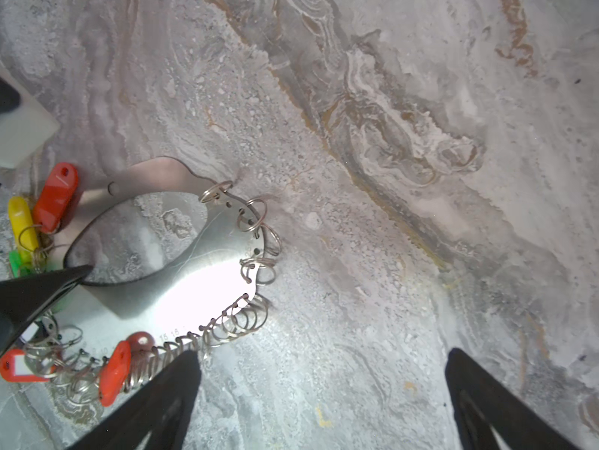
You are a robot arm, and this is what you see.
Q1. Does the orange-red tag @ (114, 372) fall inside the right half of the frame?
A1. no

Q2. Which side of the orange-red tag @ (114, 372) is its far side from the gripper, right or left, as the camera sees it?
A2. left

